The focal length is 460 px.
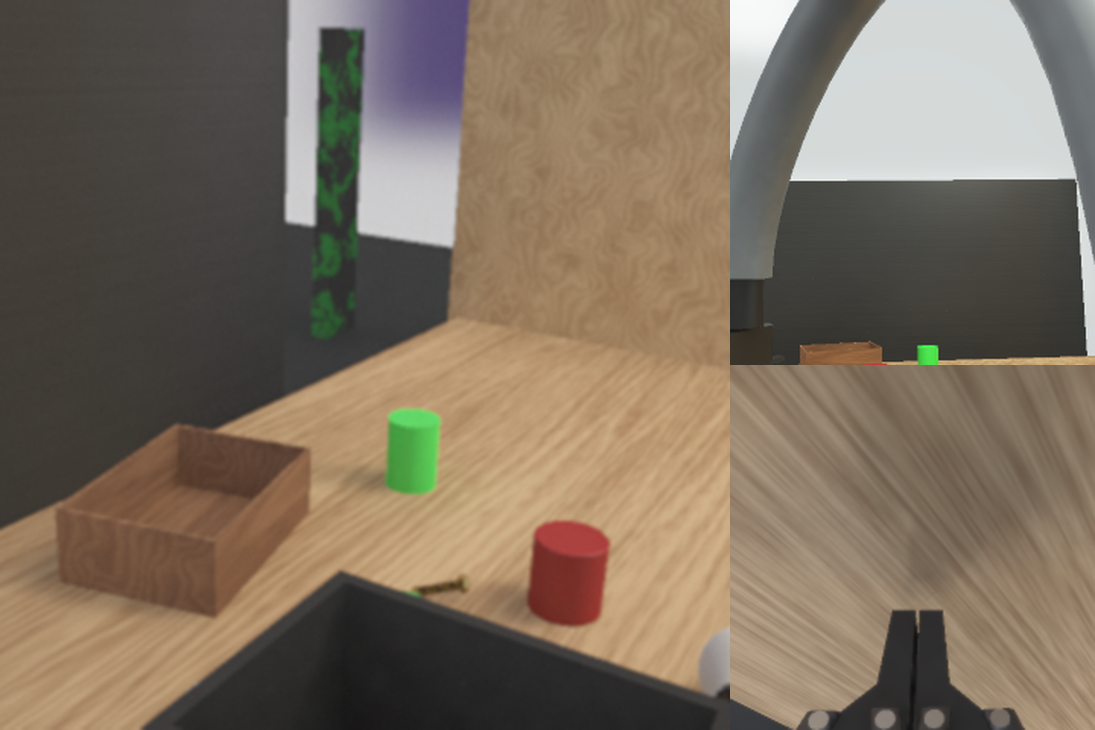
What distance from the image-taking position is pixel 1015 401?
0.099m

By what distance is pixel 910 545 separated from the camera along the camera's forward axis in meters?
0.129

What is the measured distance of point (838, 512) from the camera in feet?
0.400

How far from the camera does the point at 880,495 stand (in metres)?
0.118

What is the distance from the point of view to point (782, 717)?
0.656 feet

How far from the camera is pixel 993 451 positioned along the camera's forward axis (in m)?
0.108
